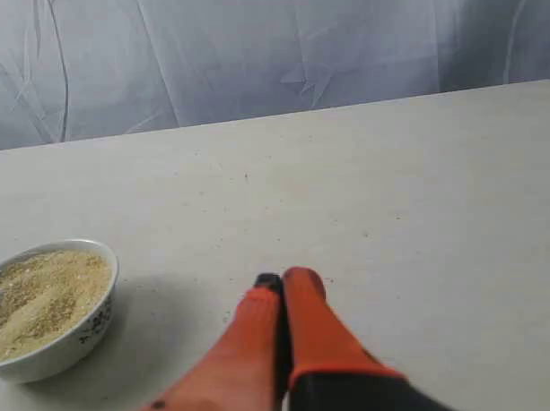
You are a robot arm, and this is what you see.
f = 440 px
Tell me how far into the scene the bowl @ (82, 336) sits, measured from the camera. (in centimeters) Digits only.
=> 32.1
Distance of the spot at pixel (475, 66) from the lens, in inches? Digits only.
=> 29.7
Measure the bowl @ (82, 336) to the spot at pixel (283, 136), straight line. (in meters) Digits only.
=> 0.381
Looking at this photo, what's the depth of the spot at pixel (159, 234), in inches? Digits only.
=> 18.4
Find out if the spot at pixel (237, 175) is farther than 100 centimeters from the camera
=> no
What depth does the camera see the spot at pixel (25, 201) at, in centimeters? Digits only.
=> 57.0
